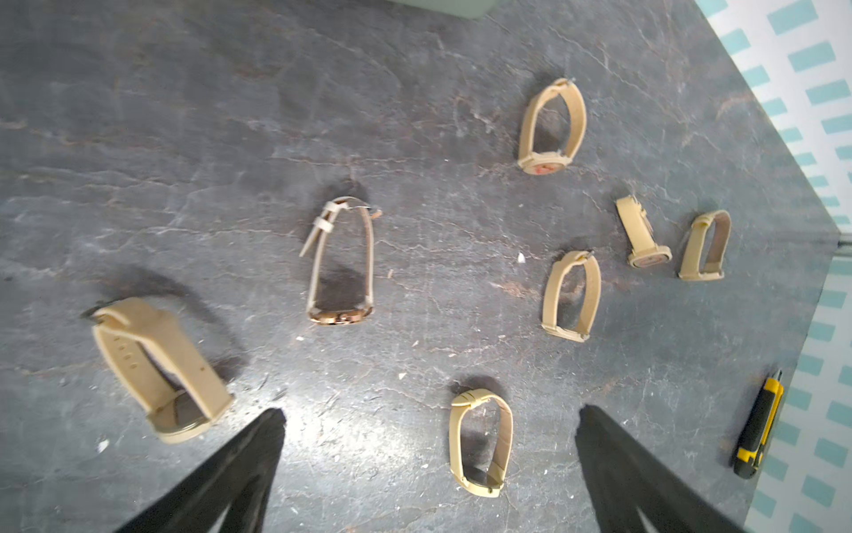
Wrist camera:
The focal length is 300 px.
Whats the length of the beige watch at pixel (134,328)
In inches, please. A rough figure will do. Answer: 3 in
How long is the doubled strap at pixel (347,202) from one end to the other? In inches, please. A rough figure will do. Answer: 3 in
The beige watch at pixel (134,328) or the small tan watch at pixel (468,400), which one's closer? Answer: the beige watch
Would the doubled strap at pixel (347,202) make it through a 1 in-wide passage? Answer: no
